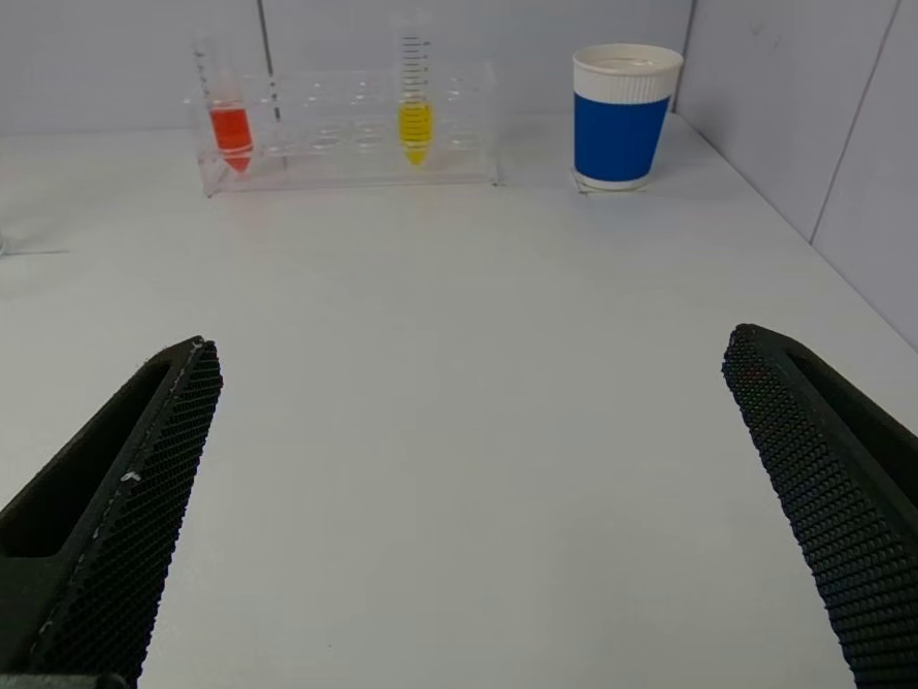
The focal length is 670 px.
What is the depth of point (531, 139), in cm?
61.1
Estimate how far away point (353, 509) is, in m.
0.278
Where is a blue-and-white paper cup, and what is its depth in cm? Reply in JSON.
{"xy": [624, 73], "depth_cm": 45.4}
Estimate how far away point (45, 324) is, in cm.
39.6
